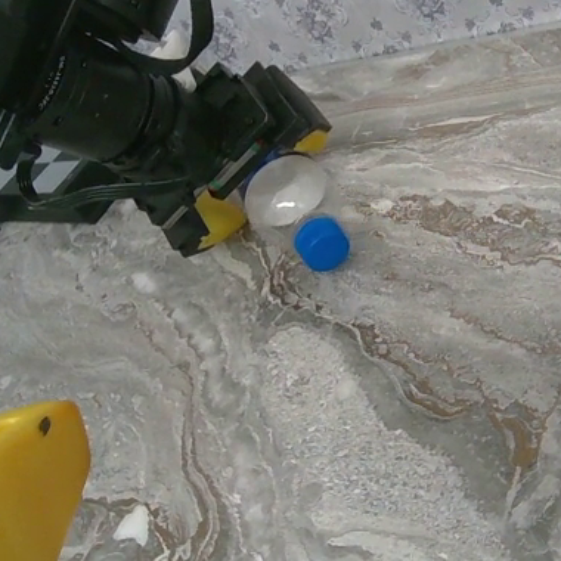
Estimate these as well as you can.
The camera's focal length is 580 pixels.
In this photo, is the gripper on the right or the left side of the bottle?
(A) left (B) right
B

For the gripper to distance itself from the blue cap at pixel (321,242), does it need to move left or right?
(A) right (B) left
A

